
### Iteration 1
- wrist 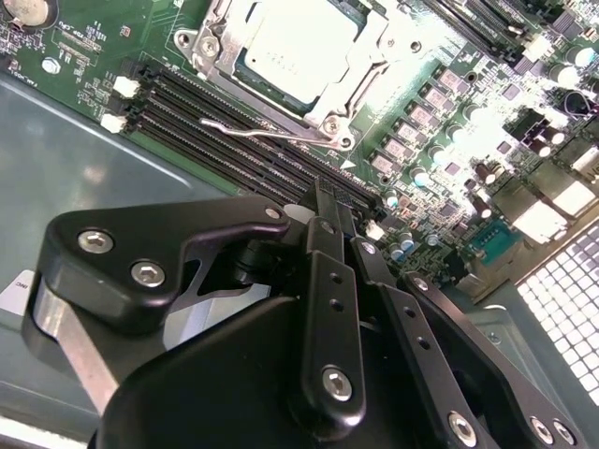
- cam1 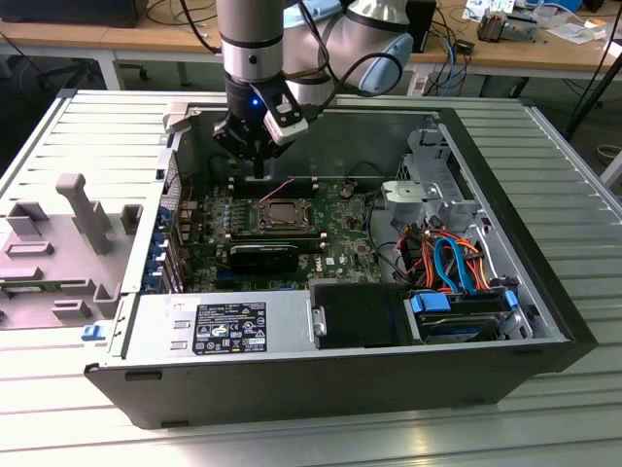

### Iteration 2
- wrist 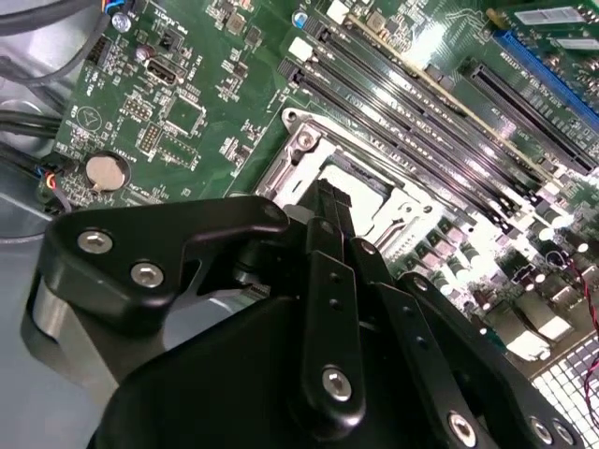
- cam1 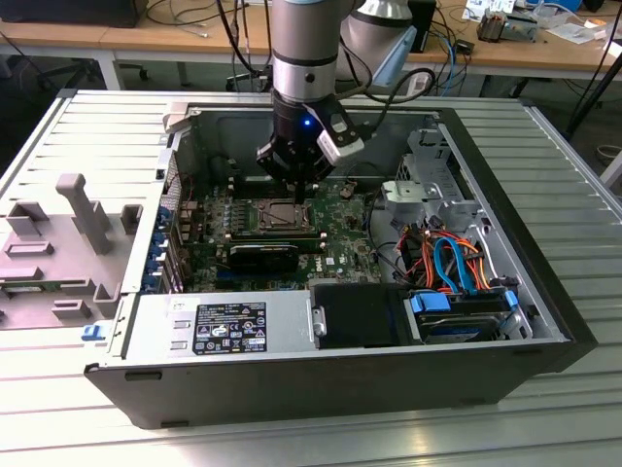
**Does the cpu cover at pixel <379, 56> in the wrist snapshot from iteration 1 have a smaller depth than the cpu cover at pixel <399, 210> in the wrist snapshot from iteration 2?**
yep

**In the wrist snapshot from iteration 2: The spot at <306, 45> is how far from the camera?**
15.7 centimetres

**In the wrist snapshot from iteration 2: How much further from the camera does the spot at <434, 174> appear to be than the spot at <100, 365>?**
13.8 centimetres

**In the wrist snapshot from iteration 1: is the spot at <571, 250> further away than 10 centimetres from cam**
yep

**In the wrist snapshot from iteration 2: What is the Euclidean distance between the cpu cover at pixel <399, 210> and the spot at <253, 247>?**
12.5 centimetres

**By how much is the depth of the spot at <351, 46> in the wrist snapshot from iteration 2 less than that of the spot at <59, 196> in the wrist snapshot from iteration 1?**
4.0 centimetres

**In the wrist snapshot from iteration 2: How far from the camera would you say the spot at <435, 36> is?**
17.1 centimetres

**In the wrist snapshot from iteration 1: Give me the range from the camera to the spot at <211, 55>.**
17.2 centimetres

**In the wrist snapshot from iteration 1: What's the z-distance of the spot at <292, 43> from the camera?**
16.7 centimetres

